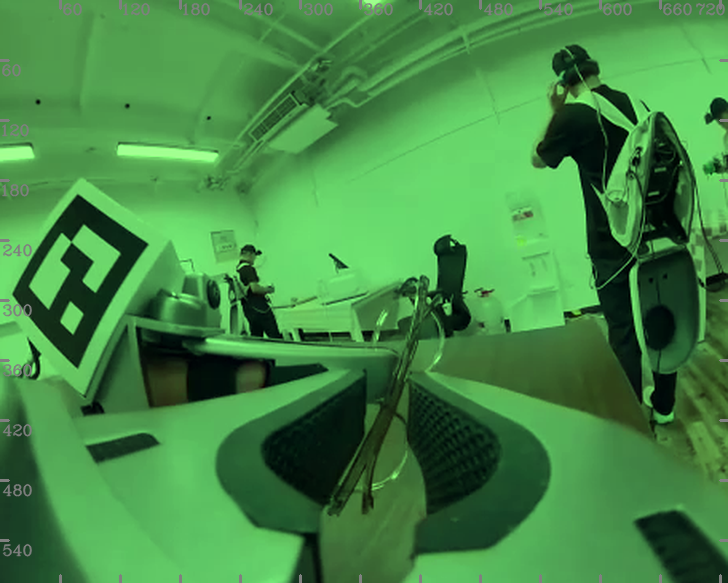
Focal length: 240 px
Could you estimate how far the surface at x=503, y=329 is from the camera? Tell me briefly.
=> Roughly 1.99 m from the viewpoint.
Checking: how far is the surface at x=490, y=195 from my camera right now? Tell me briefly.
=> The camera is 1.97 m from the surface at x=490, y=195.
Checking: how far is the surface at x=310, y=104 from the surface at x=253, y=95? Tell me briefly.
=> Straight line: 0.90 m.
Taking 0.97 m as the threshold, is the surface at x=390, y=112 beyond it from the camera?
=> Yes
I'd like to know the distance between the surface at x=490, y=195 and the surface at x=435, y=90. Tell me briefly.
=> ~1.34 m
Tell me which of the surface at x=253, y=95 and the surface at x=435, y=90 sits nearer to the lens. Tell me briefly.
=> The surface at x=435, y=90 is closest.
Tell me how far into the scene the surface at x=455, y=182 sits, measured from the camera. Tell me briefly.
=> The depth is 2.14 m.
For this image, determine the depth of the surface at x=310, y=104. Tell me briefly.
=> It's roughly 2.21 m from the lens.
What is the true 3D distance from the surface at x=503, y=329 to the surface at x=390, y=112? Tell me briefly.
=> Around 2.66 m, point to point.
